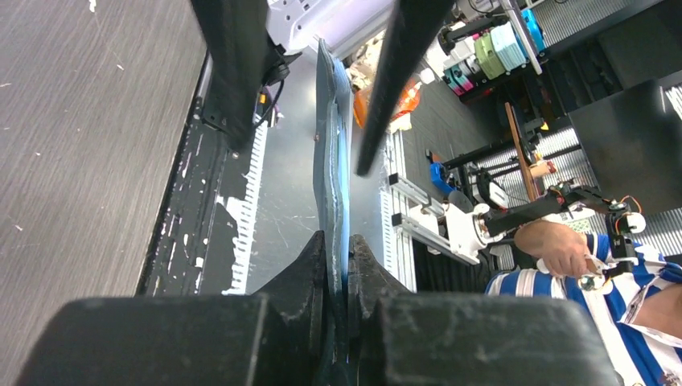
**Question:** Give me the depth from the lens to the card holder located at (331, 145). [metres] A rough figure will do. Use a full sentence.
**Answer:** In this image, the depth of the card holder located at (331, 145) is roughly 0.11m.

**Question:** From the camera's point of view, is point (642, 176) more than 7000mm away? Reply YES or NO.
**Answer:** NO

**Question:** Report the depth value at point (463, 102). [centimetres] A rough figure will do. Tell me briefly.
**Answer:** The camera sees point (463, 102) at a depth of 509cm.

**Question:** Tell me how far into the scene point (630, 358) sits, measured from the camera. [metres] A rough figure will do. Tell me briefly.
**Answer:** The camera is separated from point (630, 358) by 0.82m.

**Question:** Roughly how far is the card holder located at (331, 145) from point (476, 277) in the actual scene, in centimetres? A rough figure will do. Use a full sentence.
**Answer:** Going straight from the card holder located at (331, 145) to point (476, 277) covers 112cm.

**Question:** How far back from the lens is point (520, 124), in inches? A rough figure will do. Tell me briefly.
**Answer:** From the lens, point (520, 124) is about 118in away.

